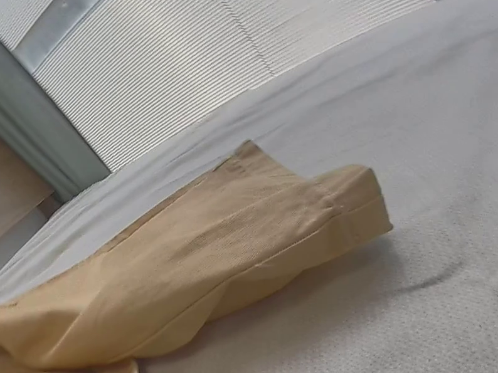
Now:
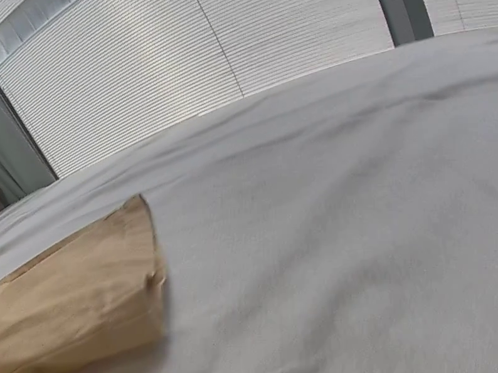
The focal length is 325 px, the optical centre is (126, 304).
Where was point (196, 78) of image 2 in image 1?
[244, 53]
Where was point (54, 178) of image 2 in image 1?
[109, 170]
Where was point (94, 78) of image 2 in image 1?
[139, 66]
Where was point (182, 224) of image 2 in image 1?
[316, 156]
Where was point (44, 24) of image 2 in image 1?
[81, 18]
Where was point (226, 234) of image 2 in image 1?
[383, 150]
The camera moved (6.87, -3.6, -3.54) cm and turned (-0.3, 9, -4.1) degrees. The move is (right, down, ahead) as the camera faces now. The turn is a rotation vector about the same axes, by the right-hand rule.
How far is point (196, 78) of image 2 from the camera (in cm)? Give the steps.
Match in image 1: (244, 53)
Lens distortion: too large to triangulate
Estimated depth ≈ 93.8 cm
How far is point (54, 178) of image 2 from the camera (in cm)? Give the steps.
Match in image 1: (109, 170)
Lens distortion: too large to triangulate
Estimated depth ≈ 128.9 cm
